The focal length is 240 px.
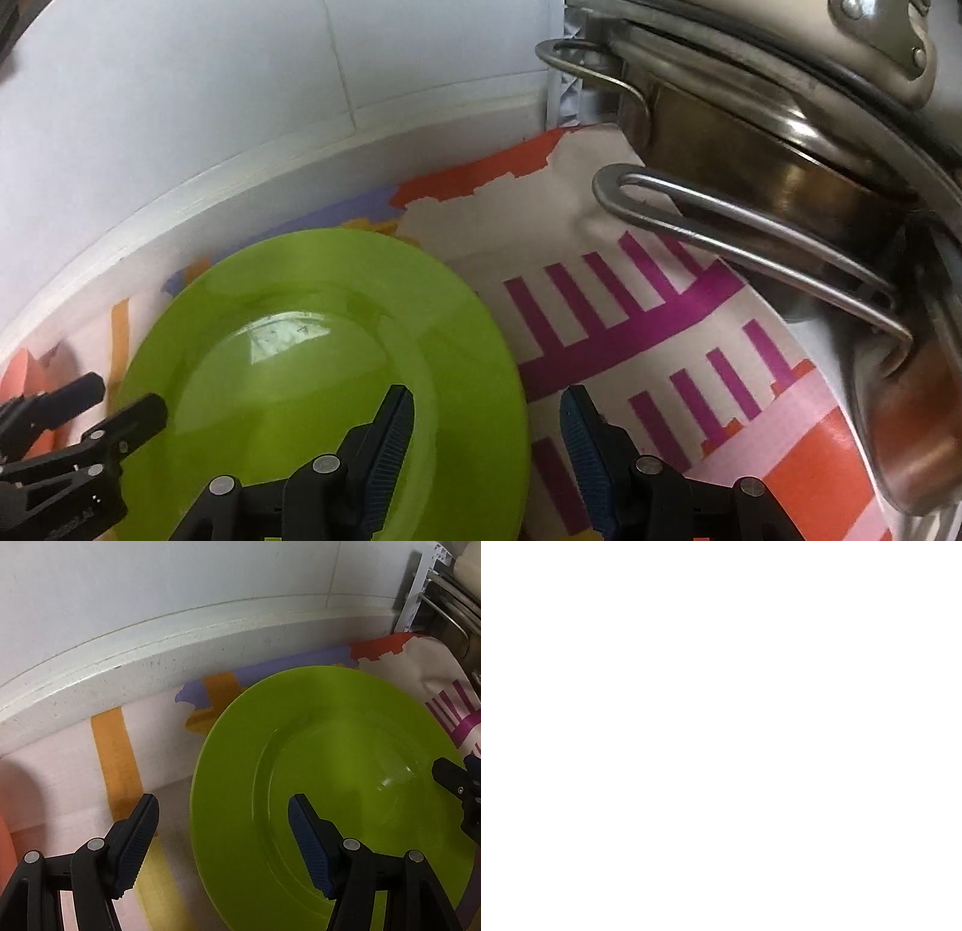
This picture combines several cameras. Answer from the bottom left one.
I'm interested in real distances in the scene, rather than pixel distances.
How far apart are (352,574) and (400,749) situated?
16.8 cm

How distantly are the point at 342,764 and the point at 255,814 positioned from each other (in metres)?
0.070

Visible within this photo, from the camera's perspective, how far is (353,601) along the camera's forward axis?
0.661 feet

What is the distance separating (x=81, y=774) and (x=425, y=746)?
0.253m

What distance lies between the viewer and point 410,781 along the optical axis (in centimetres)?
14.1

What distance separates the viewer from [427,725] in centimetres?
15.3

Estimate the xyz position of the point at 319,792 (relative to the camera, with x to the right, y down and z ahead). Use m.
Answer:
(0.048, 0.034, 0.137)

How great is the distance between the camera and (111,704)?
152mm

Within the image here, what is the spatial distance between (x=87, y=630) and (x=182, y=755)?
106 mm

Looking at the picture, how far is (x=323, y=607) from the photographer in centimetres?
19.2

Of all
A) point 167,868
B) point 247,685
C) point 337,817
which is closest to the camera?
point 167,868

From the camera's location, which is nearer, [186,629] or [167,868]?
[167,868]

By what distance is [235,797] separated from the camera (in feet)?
0.395

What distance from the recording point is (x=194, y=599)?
14.2 cm

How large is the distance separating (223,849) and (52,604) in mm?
169

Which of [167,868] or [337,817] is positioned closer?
[167,868]

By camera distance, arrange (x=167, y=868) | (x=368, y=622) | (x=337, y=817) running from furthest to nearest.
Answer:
(x=368, y=622), (x=337, y=817), (x=167, y=868)

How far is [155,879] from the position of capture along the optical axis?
10.5cm

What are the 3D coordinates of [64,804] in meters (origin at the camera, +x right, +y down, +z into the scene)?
(-0.112, 0.045, 0.119)

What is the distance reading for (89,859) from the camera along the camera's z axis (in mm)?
58

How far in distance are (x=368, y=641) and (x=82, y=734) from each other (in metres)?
0.293

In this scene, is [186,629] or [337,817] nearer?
[337,817]

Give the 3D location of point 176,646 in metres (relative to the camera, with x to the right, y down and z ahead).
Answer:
(-0.043, -0.062, 0.151)
